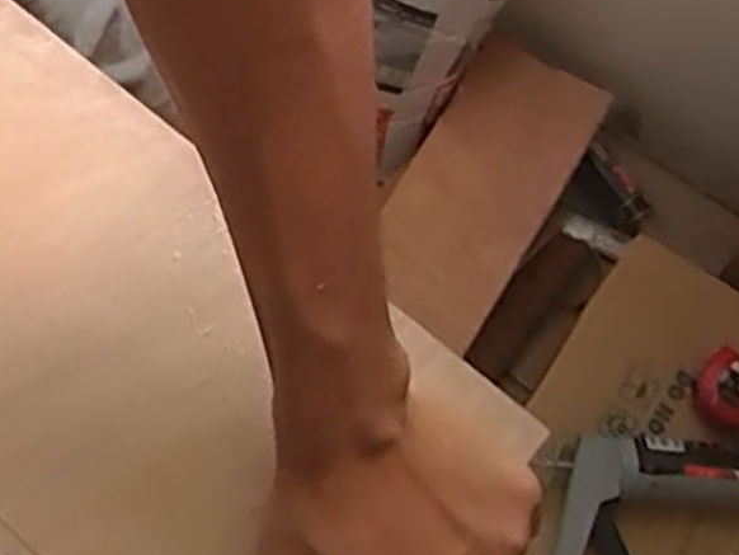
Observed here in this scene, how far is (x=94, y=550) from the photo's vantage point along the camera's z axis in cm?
36.9

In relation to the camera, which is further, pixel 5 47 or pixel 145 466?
pixel 5 47

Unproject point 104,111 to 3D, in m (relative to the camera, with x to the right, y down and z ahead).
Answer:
(-0.119, -0.075, 0.429)

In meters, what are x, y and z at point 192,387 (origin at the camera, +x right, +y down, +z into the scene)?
(-0.072, 0.045, 0.391)

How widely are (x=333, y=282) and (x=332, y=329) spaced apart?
16 mm

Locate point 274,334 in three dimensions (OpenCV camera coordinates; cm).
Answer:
(-3.1, 1.9, 31.7)

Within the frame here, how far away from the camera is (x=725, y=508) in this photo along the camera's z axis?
83.7 cm

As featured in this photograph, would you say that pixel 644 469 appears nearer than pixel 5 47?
No

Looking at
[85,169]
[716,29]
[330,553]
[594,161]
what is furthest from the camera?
[594,161]

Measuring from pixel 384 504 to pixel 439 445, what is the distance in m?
0.035

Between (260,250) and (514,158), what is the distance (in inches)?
31.02

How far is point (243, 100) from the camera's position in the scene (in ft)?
0.883

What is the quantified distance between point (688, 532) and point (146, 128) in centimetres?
63.6

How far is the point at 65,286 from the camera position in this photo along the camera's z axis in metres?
0.407

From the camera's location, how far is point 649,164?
3.843 feet

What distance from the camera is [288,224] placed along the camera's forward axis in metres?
0.290

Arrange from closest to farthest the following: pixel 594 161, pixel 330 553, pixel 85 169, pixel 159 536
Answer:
pixel 330 553
pixel 159 536
pixel 85 169
pixel 594 161

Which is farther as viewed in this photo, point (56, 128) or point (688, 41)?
point (688, 41)

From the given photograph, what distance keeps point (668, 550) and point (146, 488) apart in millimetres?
603

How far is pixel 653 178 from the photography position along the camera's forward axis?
117.3 centimetres

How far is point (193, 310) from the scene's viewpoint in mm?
401

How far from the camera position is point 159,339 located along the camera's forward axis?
1.307 feet

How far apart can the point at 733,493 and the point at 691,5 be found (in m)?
0.428
